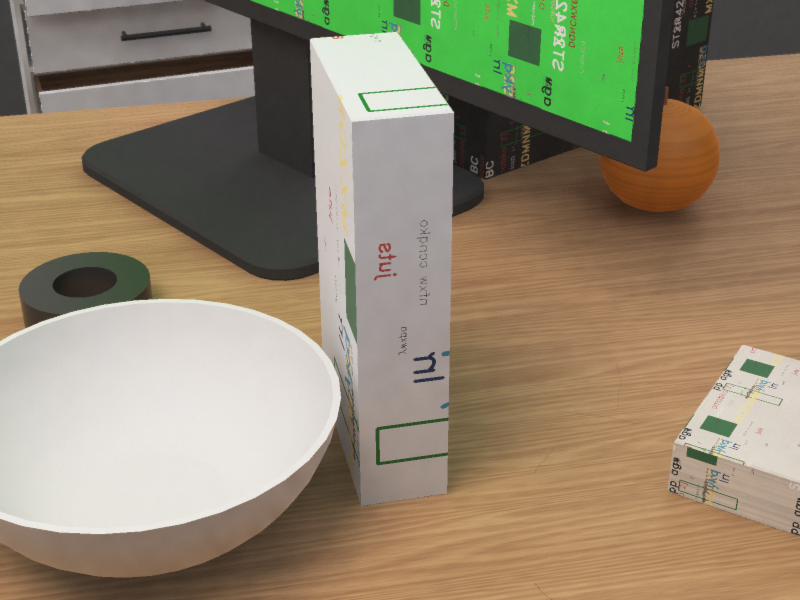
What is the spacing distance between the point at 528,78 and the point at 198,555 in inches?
10.78

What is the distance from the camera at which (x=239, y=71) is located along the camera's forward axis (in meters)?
2.449

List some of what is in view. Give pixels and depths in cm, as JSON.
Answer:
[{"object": "bowl", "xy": [156, 433], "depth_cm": 55.9}, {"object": "monitor", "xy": [468, 55], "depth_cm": 62.4}]

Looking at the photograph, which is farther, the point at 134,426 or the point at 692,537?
the point at 134,426

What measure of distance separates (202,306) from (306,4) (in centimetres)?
22.3

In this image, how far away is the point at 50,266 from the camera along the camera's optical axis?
0.664 metres

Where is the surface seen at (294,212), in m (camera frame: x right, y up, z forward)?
(-0.061, 0.050, 0.738)

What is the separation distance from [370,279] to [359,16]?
0.248 meters

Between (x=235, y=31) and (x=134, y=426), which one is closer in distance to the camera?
(x=134, y=426)

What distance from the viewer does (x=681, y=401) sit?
1.935 ft

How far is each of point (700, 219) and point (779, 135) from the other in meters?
0.147

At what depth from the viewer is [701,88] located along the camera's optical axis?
0.898 m

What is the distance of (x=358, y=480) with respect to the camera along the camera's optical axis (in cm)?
52.3

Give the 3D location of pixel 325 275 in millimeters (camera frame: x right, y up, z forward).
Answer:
(-32, 10, 550)

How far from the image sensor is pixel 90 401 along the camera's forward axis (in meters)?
0.557

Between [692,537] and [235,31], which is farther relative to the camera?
[235,31]

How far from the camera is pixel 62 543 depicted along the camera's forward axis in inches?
17.15

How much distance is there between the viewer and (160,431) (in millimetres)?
559
